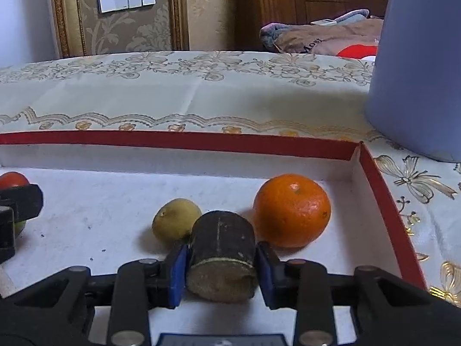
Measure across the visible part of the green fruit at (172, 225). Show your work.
Real span ≈ 2.8 cm
Edges: (163, 242), (187, 199)
Span in the image = √((187 - 163)² + (242 - 199)²) = 49 px
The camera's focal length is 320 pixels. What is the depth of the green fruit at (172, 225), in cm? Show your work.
Distance from the camera = focal length · real span / span in the image = 320 · 2.8 / 49 = 18.3 cm
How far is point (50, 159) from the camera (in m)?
0.24
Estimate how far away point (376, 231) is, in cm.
17.5
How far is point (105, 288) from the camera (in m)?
0.09
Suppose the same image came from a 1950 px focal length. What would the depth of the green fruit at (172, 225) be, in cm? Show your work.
Distance from the camera = focal length · real span / span in the image = 1950 · 2.8 / 49 = 111.4 cm
